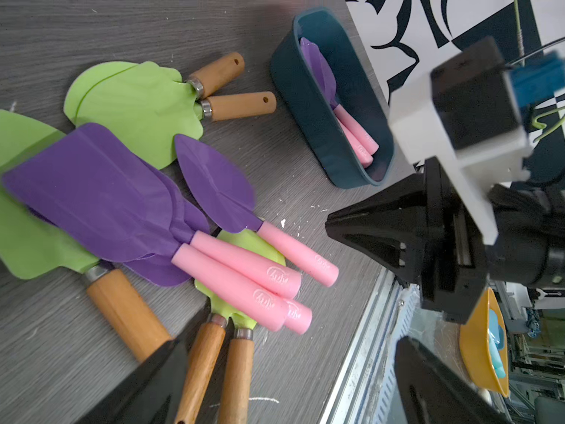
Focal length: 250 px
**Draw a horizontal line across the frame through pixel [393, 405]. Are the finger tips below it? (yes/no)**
No

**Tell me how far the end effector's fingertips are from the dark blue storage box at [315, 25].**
Approx. 41.3 cm

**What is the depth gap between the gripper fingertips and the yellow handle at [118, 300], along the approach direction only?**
Approx. 5.7 cm

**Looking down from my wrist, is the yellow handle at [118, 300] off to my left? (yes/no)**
Yes

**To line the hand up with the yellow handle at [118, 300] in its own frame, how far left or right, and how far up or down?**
Left 10.8 cm, then down 3.1 cm

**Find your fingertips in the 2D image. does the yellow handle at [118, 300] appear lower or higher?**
Higher

